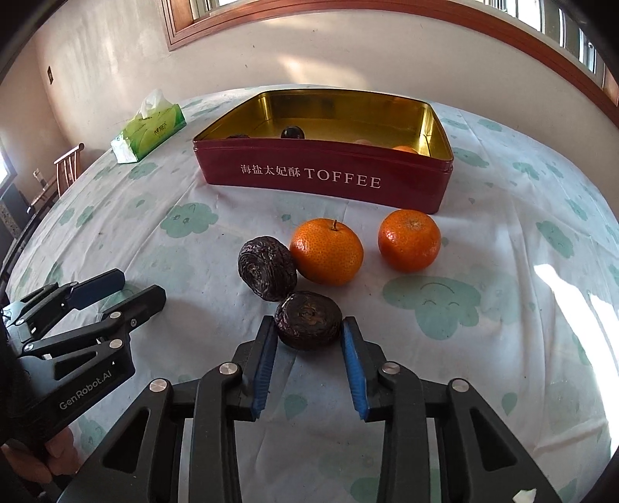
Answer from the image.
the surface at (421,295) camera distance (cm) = 13.6
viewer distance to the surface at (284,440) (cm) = 9.5
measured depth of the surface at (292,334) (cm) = 10.8
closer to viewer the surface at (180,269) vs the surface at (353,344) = surface at (353,344)
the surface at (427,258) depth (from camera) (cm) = 12.9
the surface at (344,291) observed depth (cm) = 14.3
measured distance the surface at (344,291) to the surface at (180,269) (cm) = 12.2
